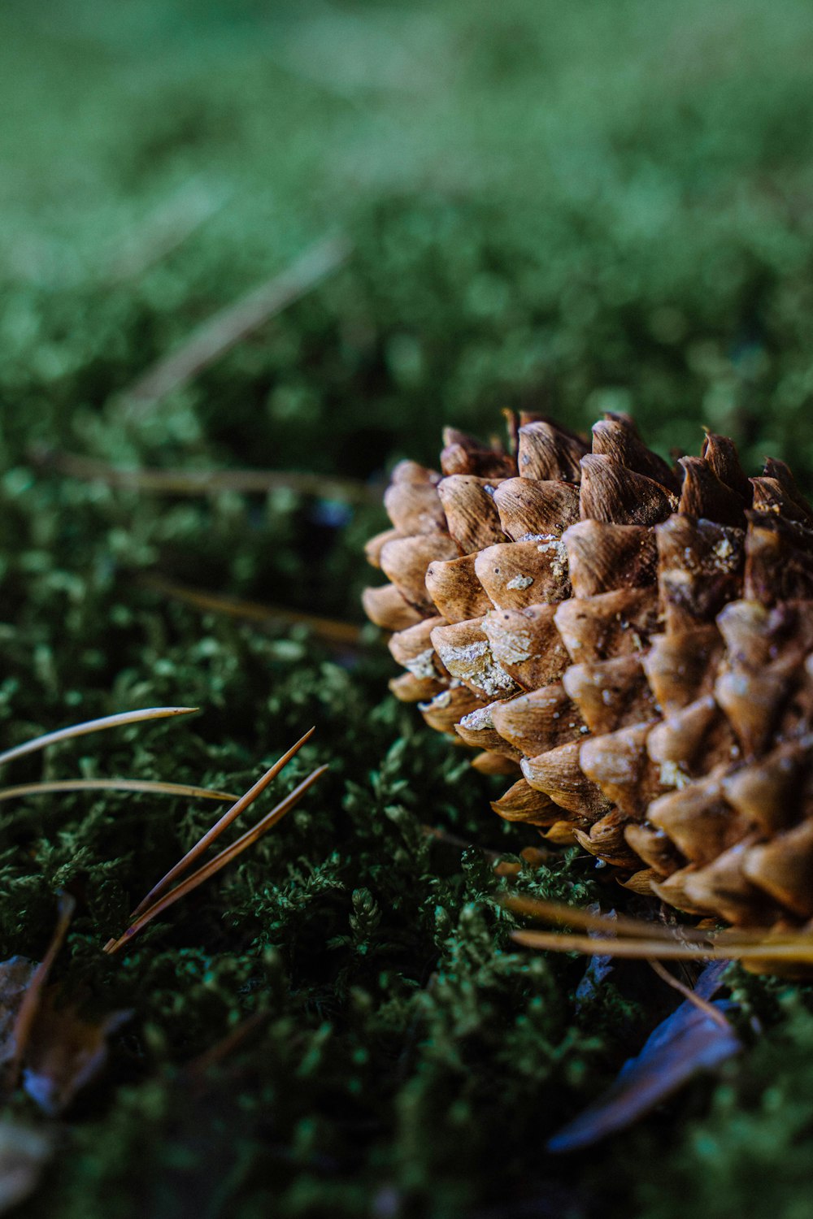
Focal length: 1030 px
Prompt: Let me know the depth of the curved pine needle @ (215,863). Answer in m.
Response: 0.108 meters.

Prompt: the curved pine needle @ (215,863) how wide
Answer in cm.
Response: 0.1 centimeters.

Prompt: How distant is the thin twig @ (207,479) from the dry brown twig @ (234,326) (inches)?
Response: 1.6 inches.

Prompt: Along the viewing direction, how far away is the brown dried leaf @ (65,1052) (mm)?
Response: 90 millimeters.

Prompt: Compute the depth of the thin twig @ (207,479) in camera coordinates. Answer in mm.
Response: 161 millimeters.

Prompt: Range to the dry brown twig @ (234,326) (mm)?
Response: 187 millimeters.

